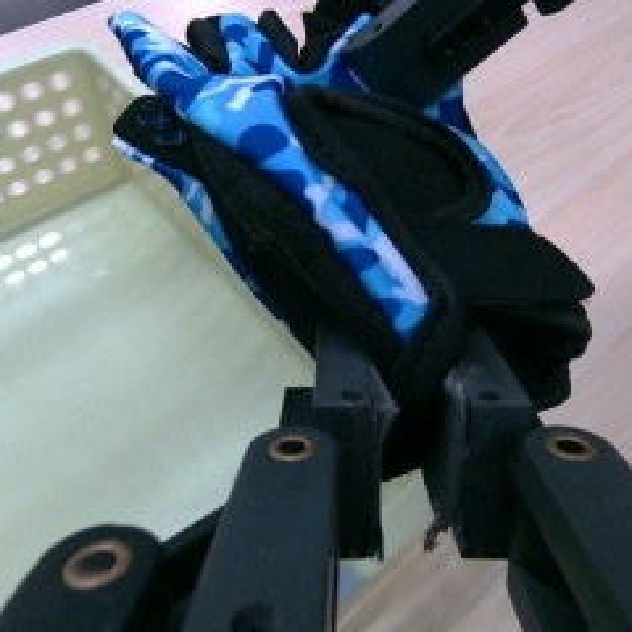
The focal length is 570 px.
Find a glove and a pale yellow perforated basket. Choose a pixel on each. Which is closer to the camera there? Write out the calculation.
Glove: at (356, 206), depth ≈ 8.7 cm
Pale yellow perforated basket: at (46, 367), depth ≈ 28.0 cm
Depths: 8.7 < 28.0
Closer: glove
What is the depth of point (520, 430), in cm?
7.1
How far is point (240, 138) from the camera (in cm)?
8.3
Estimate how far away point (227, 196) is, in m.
0.087
